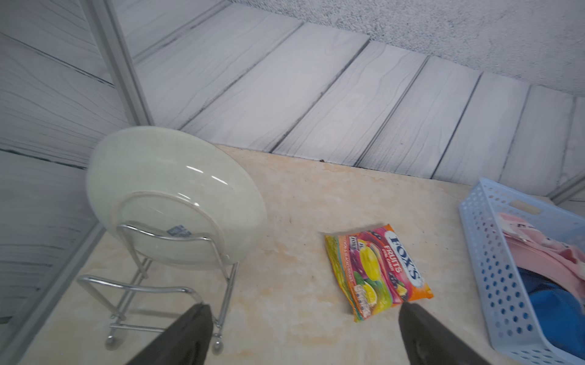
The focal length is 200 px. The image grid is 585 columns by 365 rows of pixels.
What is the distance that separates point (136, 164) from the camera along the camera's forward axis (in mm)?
157

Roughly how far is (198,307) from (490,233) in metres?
0.50

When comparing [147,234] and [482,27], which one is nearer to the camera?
[147,234]

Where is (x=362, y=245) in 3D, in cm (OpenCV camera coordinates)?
(10.4, 8.0, 33.9)

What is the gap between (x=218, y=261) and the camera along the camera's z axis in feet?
0.70

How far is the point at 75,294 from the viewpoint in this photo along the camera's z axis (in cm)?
24.6

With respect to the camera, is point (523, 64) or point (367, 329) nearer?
point (367, 329)

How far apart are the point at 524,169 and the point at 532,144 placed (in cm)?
8.0

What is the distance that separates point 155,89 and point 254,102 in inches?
6.76

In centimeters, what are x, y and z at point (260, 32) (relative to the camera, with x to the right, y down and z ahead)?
(-6.2, -24.0, 32.3)

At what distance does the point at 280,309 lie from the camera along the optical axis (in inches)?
11.02

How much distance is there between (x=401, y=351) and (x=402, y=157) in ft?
1.31

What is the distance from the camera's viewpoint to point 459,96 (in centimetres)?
42.8

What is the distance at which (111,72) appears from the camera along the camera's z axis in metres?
0.32

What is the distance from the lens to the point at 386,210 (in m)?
0.45

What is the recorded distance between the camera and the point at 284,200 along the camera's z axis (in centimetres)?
40.2

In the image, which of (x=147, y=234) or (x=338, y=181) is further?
(x=338, y=181)

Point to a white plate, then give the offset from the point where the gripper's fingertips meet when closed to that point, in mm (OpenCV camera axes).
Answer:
(174, 195), offset (-101, -49, 70)
